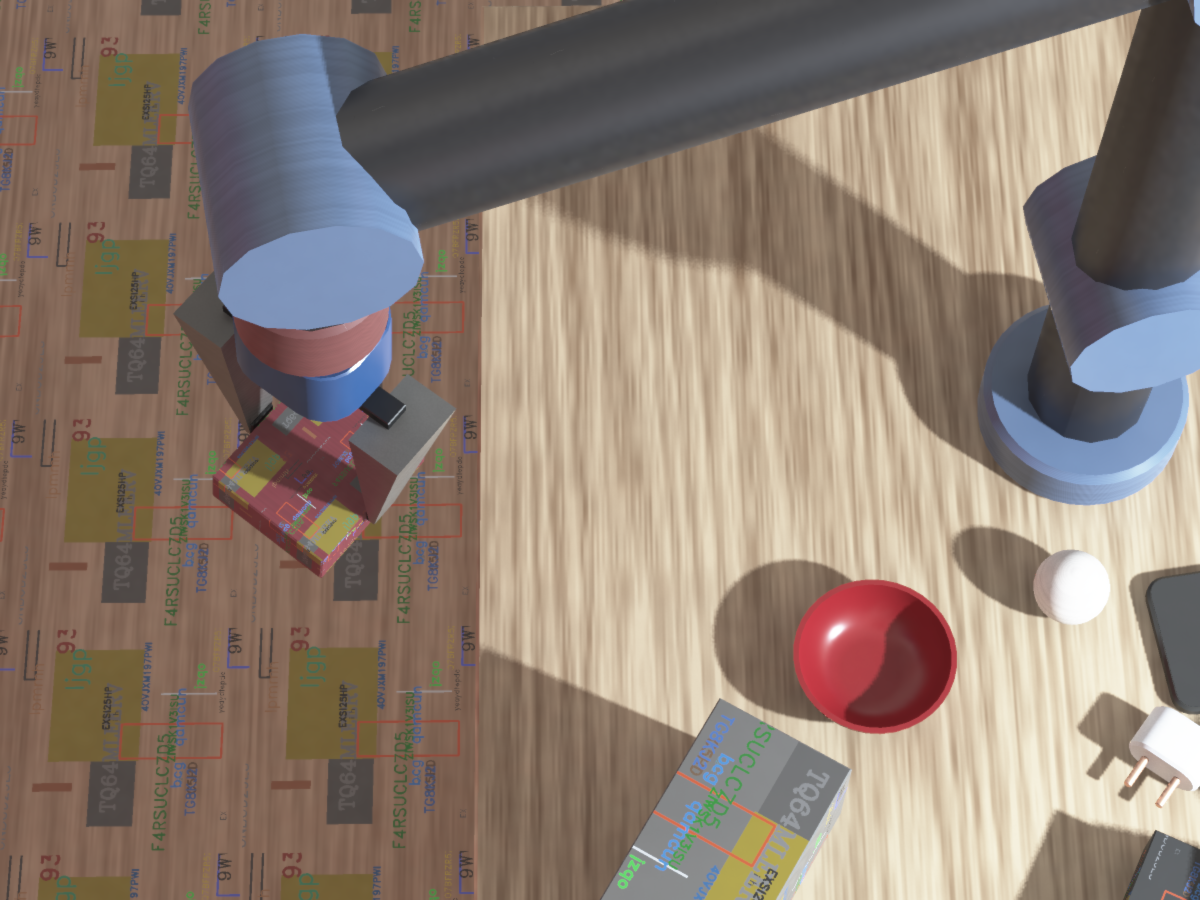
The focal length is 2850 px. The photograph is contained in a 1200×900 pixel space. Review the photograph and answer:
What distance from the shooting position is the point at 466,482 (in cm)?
224.5

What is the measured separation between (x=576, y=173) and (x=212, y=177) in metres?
0.15

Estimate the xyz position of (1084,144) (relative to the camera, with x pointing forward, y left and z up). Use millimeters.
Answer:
(1646, -280, 177)

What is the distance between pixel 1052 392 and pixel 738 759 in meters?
0.27

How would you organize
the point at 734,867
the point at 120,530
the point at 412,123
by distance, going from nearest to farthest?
the point at 412,123
the point at 734,867
the point at 120,530

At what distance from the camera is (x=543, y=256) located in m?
1.61

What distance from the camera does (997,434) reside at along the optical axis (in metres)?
1.53

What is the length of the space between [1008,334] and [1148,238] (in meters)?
0.23

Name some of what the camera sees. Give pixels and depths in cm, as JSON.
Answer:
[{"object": "ball", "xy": [1071, 587], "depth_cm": 149.0}, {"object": "bowl", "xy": [875, 656], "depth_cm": 151.0}]

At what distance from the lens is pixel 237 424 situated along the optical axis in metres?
2.27

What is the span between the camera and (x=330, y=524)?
4.650 ft

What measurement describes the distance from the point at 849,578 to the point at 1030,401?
0.14 metres

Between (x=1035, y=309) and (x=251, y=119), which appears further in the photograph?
(x=1035, y=309)

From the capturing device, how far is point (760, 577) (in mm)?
1533

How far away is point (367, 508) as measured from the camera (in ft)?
4.62

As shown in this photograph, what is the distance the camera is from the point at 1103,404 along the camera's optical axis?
148.5 centimetres

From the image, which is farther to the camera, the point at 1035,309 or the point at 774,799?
the point at 1035,309

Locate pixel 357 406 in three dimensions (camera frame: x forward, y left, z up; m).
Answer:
(1.315, 0.112, 0.020)
